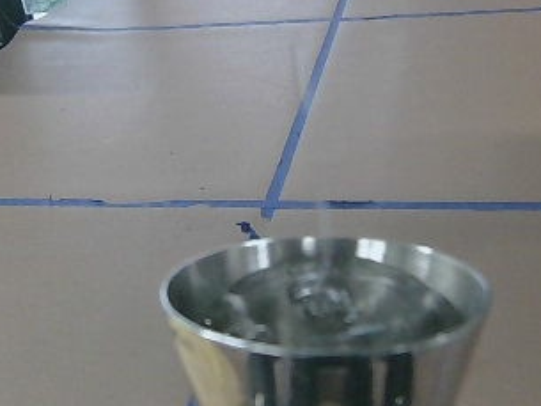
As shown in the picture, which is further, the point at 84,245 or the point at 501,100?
the point at 501,100

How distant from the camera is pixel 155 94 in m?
0.803

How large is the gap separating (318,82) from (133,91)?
0.185 m

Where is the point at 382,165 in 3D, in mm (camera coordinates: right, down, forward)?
(86, -29, 636)

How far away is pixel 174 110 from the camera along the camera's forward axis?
76.9 cm

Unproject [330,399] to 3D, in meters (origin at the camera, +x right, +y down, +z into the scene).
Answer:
(0.008, 0.025, 0.106)

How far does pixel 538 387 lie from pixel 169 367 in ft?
0.640

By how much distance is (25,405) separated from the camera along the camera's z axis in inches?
17.85

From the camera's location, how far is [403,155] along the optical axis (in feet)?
2.117

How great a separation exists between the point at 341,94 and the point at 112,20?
1.330 feet

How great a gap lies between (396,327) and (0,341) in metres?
0.410

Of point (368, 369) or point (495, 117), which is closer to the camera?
point (368, 369)

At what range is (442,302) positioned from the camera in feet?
0.457

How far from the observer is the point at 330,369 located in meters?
0.104

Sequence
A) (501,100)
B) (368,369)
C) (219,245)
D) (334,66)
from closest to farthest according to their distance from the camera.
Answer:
(368,369)
(219,245)
(501,100)
(334,66)

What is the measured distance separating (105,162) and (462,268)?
0.577 meters

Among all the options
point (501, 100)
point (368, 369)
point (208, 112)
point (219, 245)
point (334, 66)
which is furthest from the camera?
point (334, 66)

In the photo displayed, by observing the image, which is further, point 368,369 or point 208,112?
point 208,112

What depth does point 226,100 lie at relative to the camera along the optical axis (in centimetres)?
77.5

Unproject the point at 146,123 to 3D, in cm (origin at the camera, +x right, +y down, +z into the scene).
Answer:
(-11.3, -7.3, 74.8)

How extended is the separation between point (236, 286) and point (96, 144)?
0.601m

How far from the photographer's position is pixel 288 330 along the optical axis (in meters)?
0.141

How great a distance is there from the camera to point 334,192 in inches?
23.90
